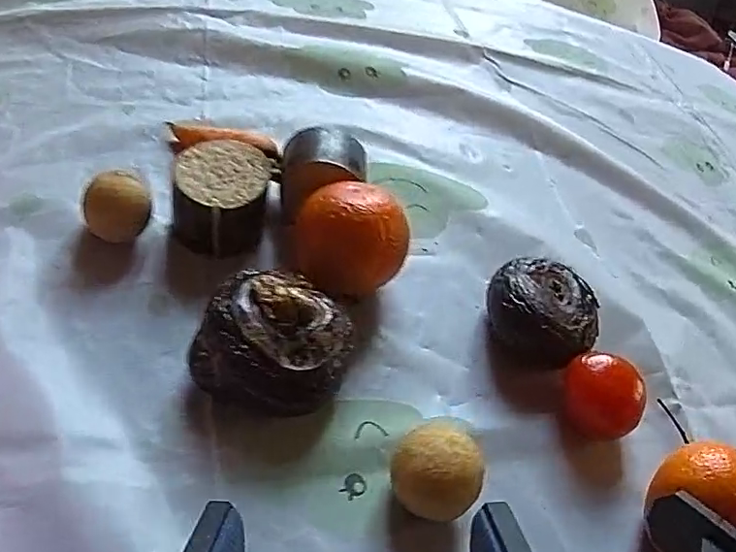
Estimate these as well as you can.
How far is the orange at pixel (x=349, y=229) from where the picture was taken, in centimeters?
19
Based on this photo, what's the distance between the small tan round fruit at pixel (x=435, y=466) and the orange at pixel (x=349, y=229), in centimeters?
8
Looking at this photo, what's the depth of the small tan round fruit at pixel (x=435, y=466), in centimeters?
15
How much is the width of the orange at pixel (x=349, y=229), in centimeters?
4
